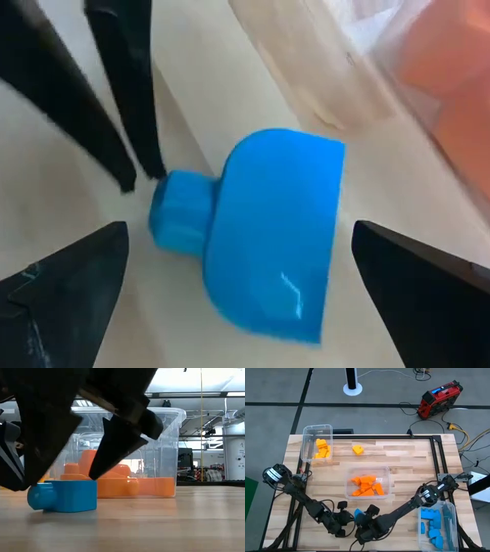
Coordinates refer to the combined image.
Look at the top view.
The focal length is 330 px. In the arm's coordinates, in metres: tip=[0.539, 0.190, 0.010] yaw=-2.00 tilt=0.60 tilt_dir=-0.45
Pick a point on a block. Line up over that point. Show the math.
Block: at (276, 245)
Going straight down, the gripper lands at: (249, 237)
Error right in the picture ≈ 0.006 m
Error up in the picture ≈ -0.003 m
Picture right, in the arm's axes = (cos(yaw), sin(yaw)) = (cos(-2.00), sin(-2.00)) = (-0.416, -0.909)
Picture up, in the arm's axes = (-sin(yaw), cos(yaw)) = (0.909, -0.416)
Move = error right × picture right + error up × picture up = 0.006 × (-0.416, -0.909) + (-0.003) × (0.909, -0.416) = (-0.005, -0.004) m
New position = tip + move = (0.539, 0.190) + (-0.005, -0.004) = (0.534, 0.186) m
Distance to move = √((-0.005)² + (-0.004)²) = 0.006 m
Already lined up (within 0.02 m)? 0.006 < 0.02, so yes
